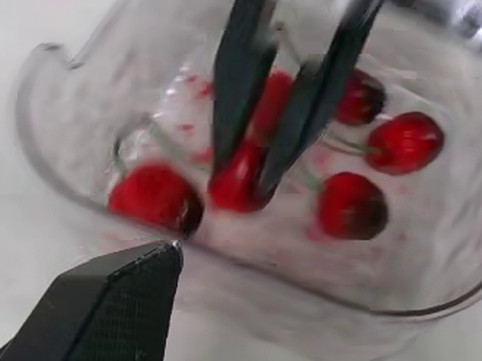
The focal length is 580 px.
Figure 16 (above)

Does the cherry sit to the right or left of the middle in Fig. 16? right
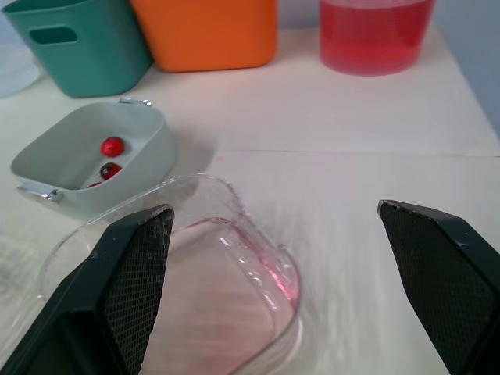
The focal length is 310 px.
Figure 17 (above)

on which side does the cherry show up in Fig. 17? left
